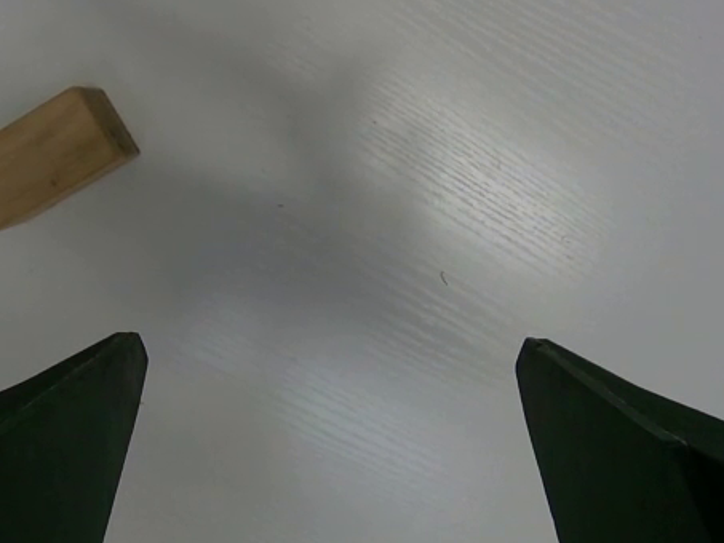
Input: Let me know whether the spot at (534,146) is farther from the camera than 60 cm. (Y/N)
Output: N
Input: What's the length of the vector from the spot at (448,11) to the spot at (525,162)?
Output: roughly 7 cm
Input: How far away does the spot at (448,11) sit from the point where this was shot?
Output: roughly 24 cm
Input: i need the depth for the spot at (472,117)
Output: roughly 25 cm
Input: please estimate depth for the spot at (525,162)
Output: roughly 26 cm
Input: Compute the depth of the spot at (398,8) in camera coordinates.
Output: roughly 24 cm
